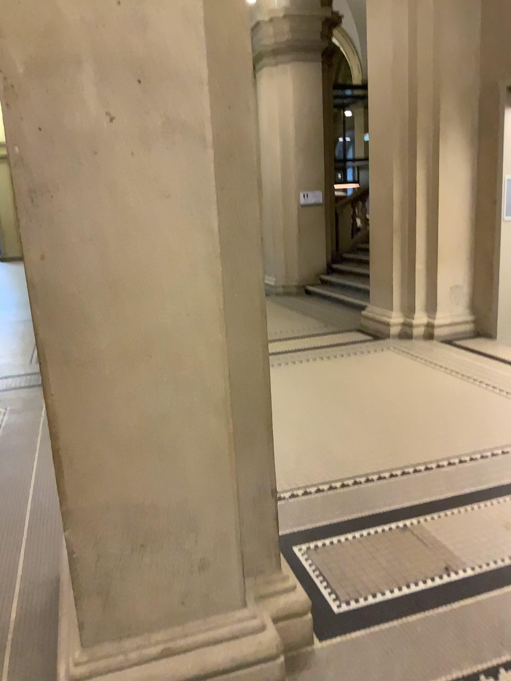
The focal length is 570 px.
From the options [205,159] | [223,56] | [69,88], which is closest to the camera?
[69,88]

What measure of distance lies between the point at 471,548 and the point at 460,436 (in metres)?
1.37

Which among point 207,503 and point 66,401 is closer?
point 66,401

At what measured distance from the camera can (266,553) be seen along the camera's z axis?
6.88 feet

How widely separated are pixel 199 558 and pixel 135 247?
102cm

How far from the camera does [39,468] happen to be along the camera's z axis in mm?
3713

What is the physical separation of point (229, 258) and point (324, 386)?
329 centimetres

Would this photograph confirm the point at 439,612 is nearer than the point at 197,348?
No

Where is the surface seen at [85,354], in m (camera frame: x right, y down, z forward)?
(-0.48, 0.06, 1.60)

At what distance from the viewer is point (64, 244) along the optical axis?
1531 millimetres

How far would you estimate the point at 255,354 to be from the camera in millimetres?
1897

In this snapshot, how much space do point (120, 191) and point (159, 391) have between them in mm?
582

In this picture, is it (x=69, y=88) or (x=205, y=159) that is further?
(x=205, y=159)

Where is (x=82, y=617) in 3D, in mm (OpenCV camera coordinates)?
(-526, 871, 1737)

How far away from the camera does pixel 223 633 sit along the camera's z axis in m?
1.87

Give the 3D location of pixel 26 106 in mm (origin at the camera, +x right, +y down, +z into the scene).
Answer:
(-580, -577, 1444)

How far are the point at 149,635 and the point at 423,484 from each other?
6.40 feet

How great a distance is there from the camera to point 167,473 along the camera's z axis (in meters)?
1.75

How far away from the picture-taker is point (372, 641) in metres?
2.10

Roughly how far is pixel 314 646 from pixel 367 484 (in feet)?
4.29

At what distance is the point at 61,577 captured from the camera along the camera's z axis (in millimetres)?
1805

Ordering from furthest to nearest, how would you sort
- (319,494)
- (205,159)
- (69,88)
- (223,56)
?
(319,494)
(223,56)
(205,159)
(69,88)

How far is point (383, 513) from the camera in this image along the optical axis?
2938 mm
